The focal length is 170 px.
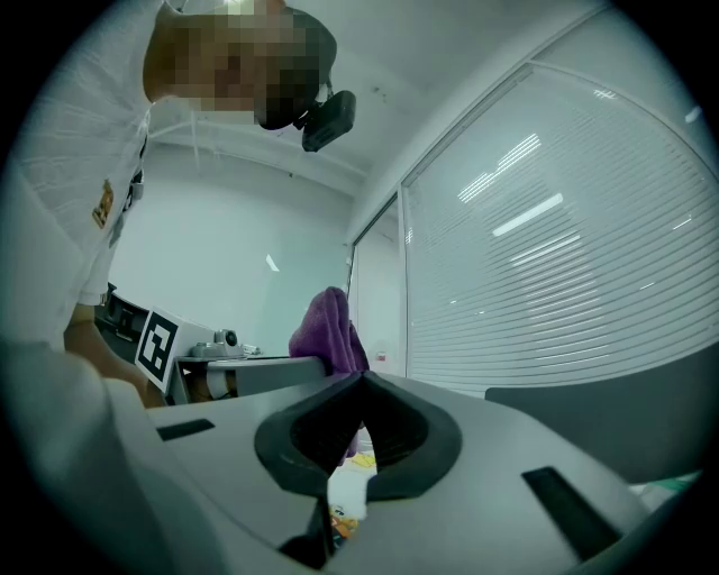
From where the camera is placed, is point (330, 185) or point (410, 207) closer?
point (410, 207)

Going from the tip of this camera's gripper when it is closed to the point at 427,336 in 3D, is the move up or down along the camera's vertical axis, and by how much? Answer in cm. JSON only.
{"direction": "down", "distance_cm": 15.4}

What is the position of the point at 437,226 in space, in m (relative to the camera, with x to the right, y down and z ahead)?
(0.379, -0.313, 0.794)

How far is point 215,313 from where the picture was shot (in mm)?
1218

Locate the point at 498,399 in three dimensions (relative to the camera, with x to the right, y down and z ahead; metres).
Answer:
(0.349, 0.288, 0.320)

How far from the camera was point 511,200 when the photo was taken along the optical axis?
455 mm

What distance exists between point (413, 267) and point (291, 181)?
2.23 meters

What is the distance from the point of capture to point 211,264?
52.04 inches

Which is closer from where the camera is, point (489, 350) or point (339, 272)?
point (489, 350)

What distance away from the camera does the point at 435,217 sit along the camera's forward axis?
32.48 inches

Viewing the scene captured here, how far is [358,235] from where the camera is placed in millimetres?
1853

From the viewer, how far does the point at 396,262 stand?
89.95 inches

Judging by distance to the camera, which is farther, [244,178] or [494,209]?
[244,178]

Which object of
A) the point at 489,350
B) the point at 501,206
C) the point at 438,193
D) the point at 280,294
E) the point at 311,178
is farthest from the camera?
the point at 311,178

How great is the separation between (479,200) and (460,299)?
0.43m

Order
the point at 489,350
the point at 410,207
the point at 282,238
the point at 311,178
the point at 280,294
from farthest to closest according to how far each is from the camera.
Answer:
the point at 311,178, the point at 282,238, the point at 280,294, the point at 410,207, the point at 489,350

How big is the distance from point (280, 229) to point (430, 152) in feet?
5.35

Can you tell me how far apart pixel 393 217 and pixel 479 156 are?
1407 millimetres

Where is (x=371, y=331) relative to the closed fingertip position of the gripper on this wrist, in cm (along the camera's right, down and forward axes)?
(10.4, 46.1, 182.5)

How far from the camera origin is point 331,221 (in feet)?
6.78

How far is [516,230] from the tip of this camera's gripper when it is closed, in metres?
0.66

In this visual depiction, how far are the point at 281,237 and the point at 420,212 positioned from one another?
1457 mm

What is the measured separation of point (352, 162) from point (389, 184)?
1240 mm

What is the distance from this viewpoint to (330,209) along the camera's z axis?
2.15m

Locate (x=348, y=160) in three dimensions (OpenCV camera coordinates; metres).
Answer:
(-0.206, -1.861, 2.121)

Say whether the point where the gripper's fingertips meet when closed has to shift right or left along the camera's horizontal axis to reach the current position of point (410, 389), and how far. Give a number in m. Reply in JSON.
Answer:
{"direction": "right", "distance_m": 0.031}

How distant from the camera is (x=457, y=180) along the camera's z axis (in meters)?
0.72
